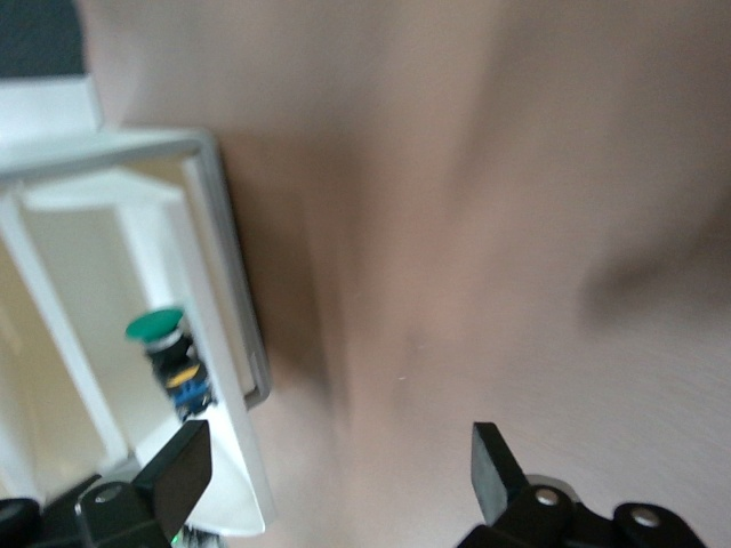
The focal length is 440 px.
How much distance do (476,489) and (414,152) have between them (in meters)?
0.14

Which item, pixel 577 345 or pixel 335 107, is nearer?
pixel 577 345

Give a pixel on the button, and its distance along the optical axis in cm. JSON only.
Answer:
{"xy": [160, 331], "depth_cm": 30.9}

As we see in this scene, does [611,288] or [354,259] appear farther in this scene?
[354,259]

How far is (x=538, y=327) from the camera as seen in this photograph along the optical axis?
0.18 metres

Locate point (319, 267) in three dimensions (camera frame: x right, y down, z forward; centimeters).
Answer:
(-3.5, -0.8, 31.1)

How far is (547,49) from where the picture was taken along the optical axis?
14.2 centimetres

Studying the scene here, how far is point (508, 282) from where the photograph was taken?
0.19m

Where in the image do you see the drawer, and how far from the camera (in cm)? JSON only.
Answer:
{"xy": [222, 343], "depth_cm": 31.5}

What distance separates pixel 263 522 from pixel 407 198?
336 mm

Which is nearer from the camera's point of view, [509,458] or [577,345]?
[509,458]

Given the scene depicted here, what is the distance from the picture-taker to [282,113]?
0.921 ft

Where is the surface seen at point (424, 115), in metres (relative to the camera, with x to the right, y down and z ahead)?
(0.024, -0.071, 0.191)

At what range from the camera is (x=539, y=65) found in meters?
0.15

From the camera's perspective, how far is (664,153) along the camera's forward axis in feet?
0.42

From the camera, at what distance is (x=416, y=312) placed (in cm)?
24.2

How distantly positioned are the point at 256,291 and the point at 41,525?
0.33 metres

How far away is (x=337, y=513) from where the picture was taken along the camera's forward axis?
0.45 metres

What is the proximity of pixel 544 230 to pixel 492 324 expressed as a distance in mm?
54
